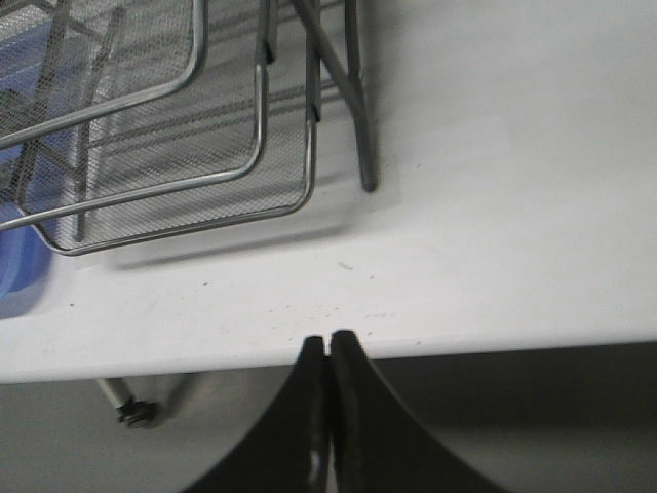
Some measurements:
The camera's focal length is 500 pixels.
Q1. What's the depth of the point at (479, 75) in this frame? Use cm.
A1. 35.7

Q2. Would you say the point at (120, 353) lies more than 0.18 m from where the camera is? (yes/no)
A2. Yes.

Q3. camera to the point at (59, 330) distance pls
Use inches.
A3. 17.7

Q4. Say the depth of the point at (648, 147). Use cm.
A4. 29.6

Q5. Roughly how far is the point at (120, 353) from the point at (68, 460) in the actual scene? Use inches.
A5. 46.0

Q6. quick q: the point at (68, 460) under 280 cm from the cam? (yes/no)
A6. Yes.

